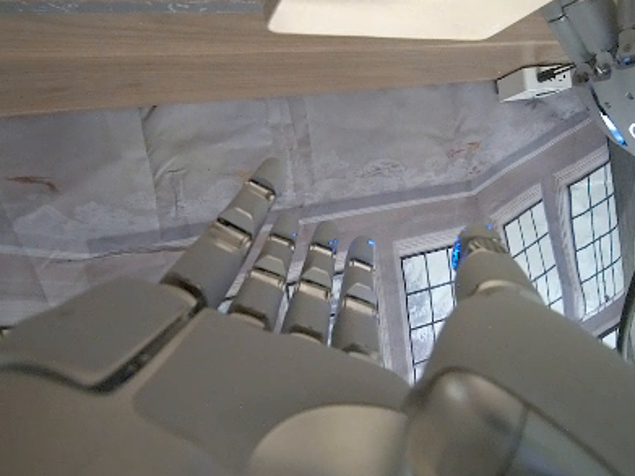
Can you tell how far the spot at pixel (x=239, y=67) is from the camera?
a) 860 millimetres b) 1487 millimetres c) 497 millimetres
c)
Which would the camera see as farther away: the spot at pixel (x=462, y=122) or the spot at pixel (x=341, y=78)?
a) the spot at pixel (x=341, y=78) b) the spot at pixel (x=462, y=122)
b)
When you look at this photo, can you tell me which of the two, the spot at pixel (x=237, y=142) or the spot at pixel (x=427, y=2), is positioned farther away from the camera that took it?
a) the spot at pixel (x=237, y=142) b) the spot at pixel (x=427, y=2)
a)
Depth to the spot at pixel (x=109, y=25), please.
a) 533 millimetres b) 812 millimetres c) 350 millimetres
c)
Can you tell if the spot at pixel (x=444, y=160) is more than 1000 millimetres away from the camera?
a) No b) Yes
a)
